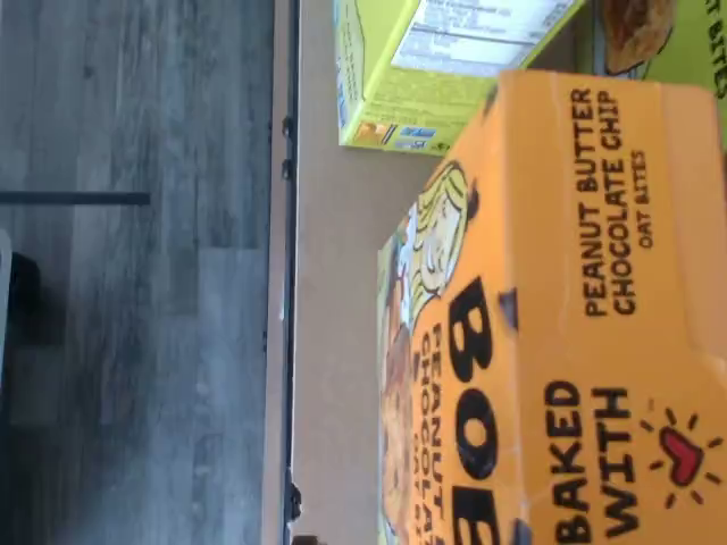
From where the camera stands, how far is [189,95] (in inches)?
41.28

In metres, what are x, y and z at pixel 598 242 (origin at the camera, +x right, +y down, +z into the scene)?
(0.043, -0.008, 0.131)

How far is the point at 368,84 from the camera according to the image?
23.8 centimetres

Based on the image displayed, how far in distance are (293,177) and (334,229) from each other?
33mm

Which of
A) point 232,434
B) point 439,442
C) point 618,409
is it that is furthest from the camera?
point 232,434

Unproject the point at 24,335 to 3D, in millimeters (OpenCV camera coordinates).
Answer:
(-475, 69, 939)

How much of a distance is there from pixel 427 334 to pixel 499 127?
0.212 ft

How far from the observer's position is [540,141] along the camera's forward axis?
13.5 cm

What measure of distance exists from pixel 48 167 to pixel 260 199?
0.303m

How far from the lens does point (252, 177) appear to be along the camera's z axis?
1.039 metres

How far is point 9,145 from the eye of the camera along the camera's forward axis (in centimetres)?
99.3

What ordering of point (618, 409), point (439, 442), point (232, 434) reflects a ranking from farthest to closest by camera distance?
point (232, 434) → point (439, 442) → point (618, 409)

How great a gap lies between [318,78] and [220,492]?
0.761 meters

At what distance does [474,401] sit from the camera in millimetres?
141

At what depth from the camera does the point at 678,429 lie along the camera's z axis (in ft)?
0.401

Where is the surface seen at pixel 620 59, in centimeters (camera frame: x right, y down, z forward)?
(9.9, -9.0, 27.5)

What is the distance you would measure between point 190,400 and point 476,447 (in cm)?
87.1

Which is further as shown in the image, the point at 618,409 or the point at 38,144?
the point at 38,144

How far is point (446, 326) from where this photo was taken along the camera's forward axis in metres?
0.164

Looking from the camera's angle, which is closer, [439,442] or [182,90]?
[439,442]

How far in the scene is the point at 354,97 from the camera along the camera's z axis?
0.840ft

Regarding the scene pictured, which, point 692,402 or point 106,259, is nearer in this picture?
point 692,402

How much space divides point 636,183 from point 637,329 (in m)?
0.029
